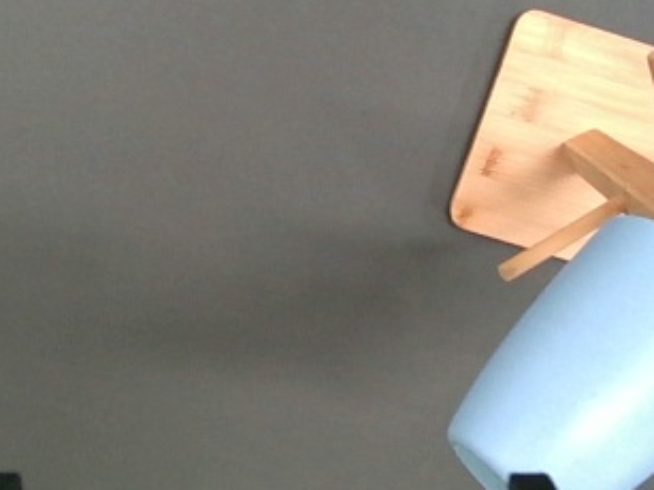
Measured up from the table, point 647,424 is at 33.4 centimeters.
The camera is 58.8 centimeters above the table.
